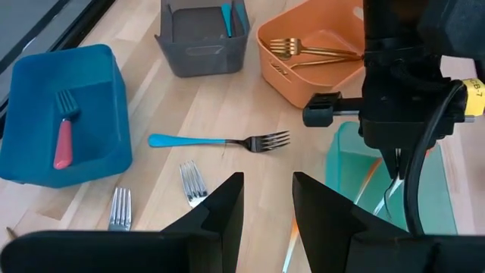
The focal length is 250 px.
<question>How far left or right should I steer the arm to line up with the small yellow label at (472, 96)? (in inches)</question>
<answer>right 6.4 in</answer>
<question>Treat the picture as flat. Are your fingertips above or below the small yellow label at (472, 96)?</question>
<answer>below</answer>
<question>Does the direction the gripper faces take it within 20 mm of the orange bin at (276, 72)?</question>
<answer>no</answer>
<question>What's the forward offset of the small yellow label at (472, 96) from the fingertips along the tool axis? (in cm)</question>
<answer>approx. 8.8 cm</answer>
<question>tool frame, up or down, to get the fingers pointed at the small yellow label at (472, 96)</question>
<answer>up</answer>
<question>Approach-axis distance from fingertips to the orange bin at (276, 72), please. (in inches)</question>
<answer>approx. 10.8 in</answer>
